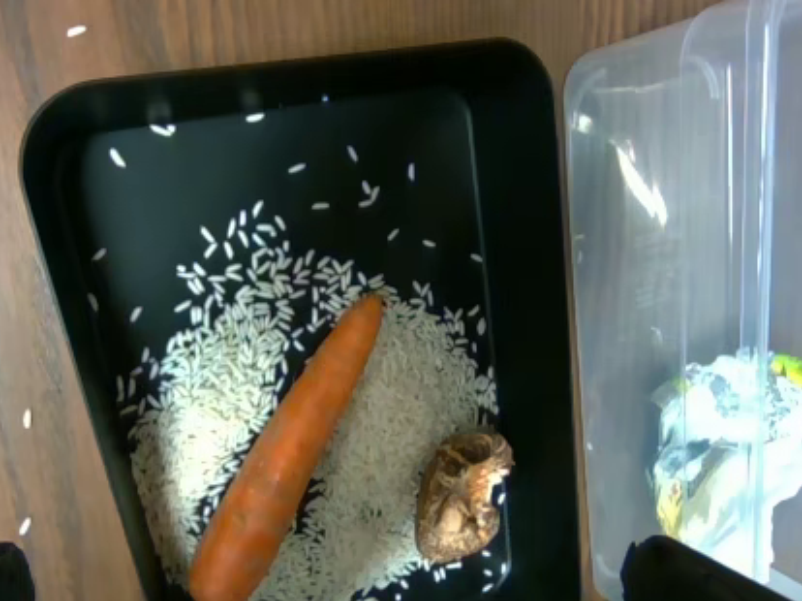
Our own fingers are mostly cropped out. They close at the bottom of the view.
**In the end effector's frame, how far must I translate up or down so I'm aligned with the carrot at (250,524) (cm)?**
Down 8.8 cm.

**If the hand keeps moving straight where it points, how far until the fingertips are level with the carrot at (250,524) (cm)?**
~11.0 cm.

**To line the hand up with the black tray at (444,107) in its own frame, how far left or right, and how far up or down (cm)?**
Right 4.7 cm, up 4.8 cm.

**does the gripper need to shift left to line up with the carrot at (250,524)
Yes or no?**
Yes.

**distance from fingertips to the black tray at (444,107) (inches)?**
~8.5 in.

